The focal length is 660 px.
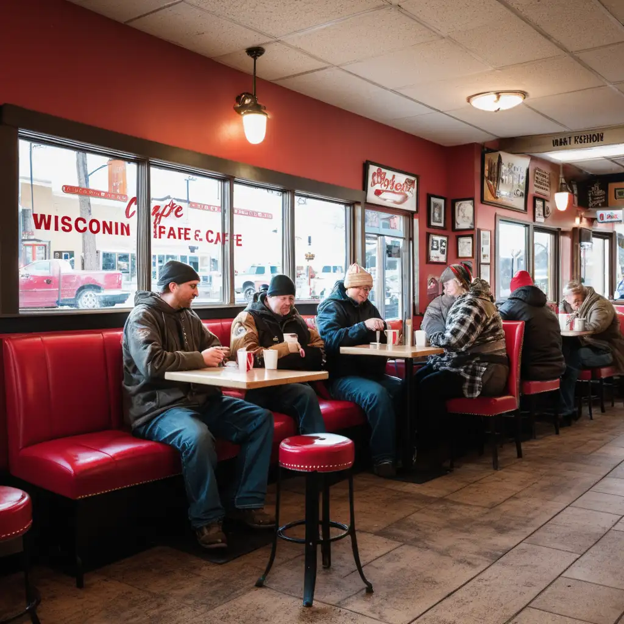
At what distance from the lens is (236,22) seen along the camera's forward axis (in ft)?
14.6

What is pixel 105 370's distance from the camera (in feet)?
12.4

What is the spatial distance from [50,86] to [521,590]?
3788 millimetres

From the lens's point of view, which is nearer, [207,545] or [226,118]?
[207,545]

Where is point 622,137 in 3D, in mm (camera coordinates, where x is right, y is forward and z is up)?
(3458, 7316, 1945)

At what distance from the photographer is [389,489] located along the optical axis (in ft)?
14.5

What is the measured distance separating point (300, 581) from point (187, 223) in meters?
2.95

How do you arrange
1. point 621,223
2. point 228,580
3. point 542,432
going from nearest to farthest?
point 228,580
point 542,432
point 621,223

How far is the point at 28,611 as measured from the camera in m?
2.47

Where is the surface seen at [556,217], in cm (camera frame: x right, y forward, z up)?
(379, 1019, 146)

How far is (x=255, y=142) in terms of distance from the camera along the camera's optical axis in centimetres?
517

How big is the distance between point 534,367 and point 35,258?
13.3 feet

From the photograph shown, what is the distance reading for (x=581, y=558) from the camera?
3.25 meters

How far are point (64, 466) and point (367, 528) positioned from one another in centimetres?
167

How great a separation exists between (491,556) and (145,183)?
3.29 meters

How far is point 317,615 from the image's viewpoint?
8.81ft

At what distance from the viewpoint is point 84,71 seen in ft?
13.8

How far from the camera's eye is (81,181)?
4.28 metres

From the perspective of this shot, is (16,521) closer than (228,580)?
Yes

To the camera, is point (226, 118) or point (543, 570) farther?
point (226, 118)

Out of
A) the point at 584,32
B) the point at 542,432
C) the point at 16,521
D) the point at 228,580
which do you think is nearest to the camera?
the point at 16,521

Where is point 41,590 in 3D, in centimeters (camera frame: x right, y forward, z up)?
(-122, 296, -126)

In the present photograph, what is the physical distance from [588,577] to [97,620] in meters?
2.17
